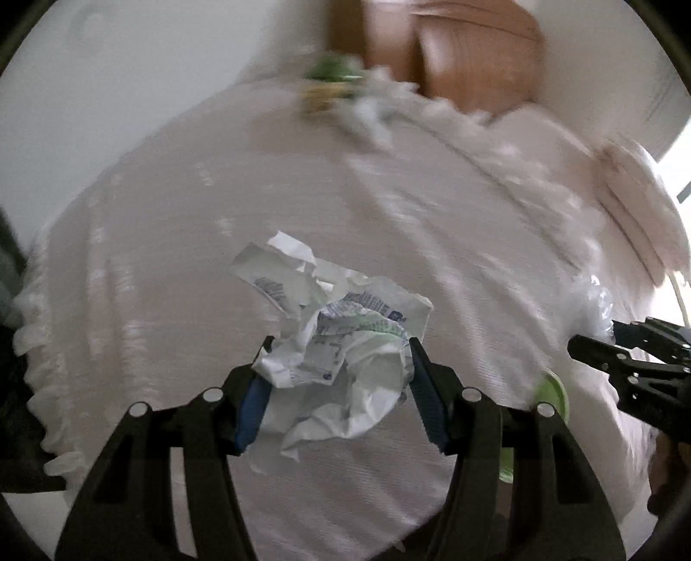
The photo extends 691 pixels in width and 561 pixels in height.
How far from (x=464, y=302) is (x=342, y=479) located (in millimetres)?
165

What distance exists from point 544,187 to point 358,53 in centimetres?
39.1

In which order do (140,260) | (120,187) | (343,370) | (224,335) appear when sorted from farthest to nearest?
(120,187)
(140,260)
(224,335)
(343,370)

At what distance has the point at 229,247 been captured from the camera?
22.0 centimetres

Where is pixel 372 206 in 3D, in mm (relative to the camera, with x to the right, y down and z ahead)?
(29, -70, 237)

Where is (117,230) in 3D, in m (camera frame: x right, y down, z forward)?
(-0.263, -0.061, 0.228)

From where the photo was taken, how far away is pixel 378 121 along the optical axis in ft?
0.84

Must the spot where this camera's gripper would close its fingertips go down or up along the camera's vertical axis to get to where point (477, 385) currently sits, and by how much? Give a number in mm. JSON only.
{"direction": "down", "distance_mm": 45}

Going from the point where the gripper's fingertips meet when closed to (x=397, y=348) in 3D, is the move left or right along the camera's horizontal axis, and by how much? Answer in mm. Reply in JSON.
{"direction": "right", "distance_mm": 23}

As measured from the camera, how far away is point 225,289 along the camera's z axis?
20.4 cm

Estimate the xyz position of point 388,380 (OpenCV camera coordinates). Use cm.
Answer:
(1.9, 3.8, 9.6)

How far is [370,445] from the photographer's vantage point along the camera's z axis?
0.523ft

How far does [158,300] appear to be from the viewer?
0.20 metres

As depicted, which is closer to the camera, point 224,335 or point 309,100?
point 224,335

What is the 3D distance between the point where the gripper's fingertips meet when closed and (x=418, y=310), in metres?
0.05

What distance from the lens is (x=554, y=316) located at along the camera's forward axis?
19.4 cm

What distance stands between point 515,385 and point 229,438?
0.693ft

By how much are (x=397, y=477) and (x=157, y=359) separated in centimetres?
20.9

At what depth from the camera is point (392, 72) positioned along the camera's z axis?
0.40 m

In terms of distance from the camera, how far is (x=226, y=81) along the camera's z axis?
329 millimetres

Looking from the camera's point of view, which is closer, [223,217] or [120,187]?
[223,217]

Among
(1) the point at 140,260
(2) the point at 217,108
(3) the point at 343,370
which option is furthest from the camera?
(2) the point at 217,108

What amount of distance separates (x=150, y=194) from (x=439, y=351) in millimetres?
347

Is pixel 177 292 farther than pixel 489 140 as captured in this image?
No

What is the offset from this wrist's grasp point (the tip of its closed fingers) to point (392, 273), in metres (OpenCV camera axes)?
(0.042, -0.041, 0.080)

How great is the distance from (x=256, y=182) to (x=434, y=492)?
320mm

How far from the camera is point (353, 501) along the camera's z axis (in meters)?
0.14
